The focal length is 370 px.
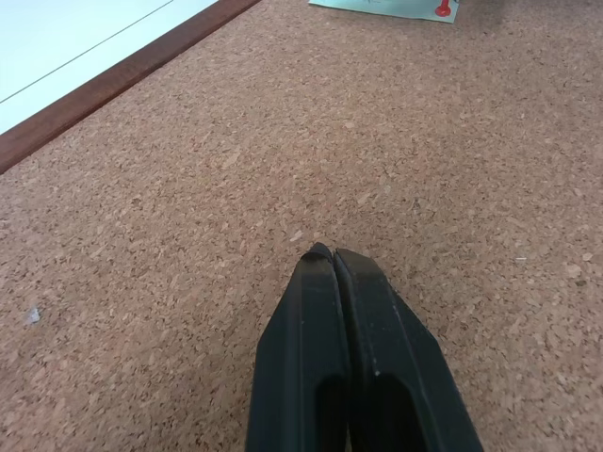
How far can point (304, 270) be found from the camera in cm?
8.7

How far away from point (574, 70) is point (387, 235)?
11.7 cm

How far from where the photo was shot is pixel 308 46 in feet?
0.566

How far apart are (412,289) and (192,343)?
60mm

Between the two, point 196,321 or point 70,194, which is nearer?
point 196,321

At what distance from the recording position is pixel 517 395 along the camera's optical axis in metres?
0.084

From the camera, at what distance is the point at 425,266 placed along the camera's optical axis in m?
0.103

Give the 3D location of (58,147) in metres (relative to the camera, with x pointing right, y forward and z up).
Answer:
(-0.095, 0.142, 0.031)

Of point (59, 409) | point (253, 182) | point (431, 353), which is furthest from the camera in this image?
point (253, 182)

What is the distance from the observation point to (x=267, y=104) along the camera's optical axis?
0.488 ft

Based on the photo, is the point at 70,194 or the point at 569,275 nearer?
the point at 569,275

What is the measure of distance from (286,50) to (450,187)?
10.3cm

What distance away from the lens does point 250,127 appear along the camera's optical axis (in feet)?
0.464

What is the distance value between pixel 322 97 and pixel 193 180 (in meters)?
0.062

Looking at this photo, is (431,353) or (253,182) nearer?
(431,353)

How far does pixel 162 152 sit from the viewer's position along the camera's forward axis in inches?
5.39

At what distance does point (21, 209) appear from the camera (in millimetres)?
125

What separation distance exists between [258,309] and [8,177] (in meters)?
0.110

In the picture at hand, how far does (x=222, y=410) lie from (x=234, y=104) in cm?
11.4

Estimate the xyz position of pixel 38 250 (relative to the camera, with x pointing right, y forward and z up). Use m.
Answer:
(-0.083, 0.115, -0.008)

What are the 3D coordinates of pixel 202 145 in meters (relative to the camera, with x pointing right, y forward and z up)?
(-0.037, 0.138, 0.030)

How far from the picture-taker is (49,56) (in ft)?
0.681

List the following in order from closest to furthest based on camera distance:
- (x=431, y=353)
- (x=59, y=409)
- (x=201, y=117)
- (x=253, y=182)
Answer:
(x=431, y=353) < (x=59, y=409) < (x=253, y=182) < (x=201, y=117)
